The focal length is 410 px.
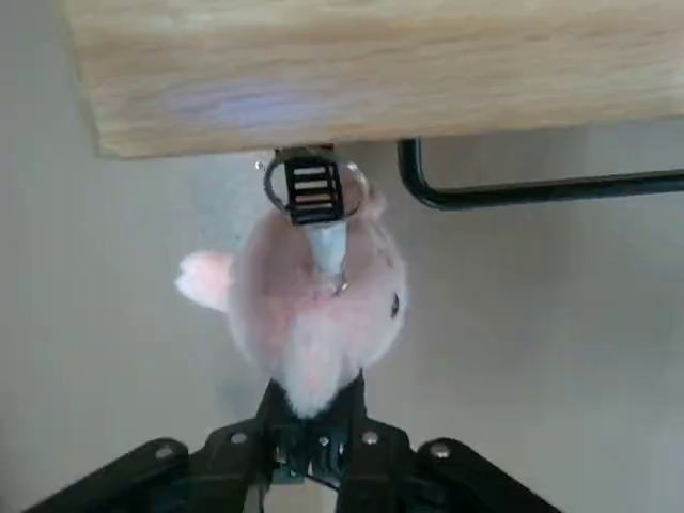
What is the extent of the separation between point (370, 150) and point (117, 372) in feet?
1.163

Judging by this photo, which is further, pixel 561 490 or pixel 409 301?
pixel 561 490

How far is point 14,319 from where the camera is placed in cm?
41.3

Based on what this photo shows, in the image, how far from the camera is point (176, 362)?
444mm

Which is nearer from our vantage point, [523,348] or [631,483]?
[523,348]

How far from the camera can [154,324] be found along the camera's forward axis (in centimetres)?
42.9

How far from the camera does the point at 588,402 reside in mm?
511

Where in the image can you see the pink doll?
[310,309]

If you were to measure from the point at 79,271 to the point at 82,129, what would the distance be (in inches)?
5.38

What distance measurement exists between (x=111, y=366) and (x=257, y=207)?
0.769 feet

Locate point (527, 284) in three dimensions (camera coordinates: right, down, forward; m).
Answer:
(0.200, 0.026, 0.454)

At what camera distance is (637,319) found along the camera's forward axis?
1.580 feet

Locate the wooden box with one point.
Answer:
(373,64)

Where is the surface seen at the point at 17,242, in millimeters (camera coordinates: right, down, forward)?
(-313, -18, 391)

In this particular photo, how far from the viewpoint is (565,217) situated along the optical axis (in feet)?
1.424

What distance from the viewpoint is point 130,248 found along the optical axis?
0.403 meters

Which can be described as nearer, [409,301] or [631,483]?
[409,301]

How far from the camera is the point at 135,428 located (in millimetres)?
463

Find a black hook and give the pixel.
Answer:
(512, 191)

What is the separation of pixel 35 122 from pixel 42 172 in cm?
4.4
